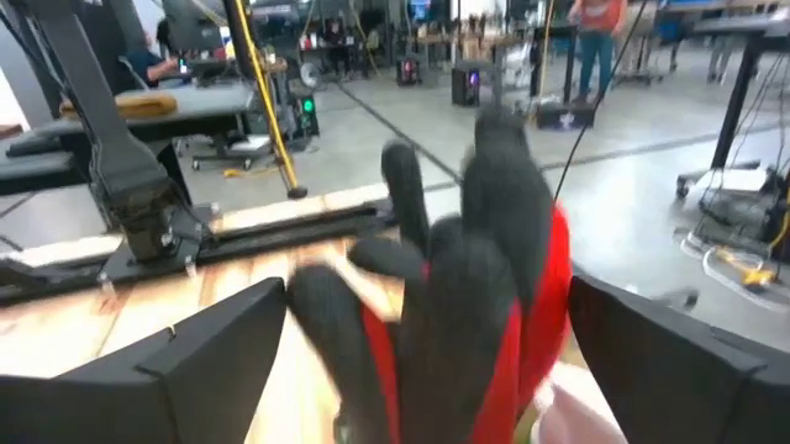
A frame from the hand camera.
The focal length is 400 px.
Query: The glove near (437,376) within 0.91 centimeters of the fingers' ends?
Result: Nope.
